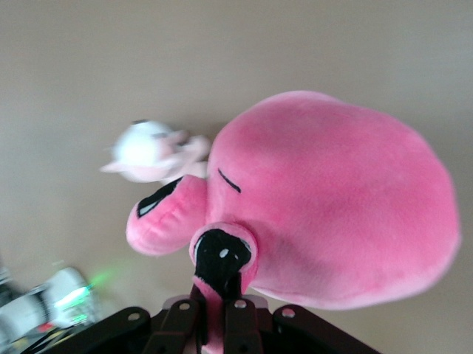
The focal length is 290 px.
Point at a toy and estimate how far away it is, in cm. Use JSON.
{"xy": [324, 202], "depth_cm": 15.8}
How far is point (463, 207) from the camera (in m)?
0.419
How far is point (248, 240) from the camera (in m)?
0.136
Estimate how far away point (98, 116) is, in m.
0.750
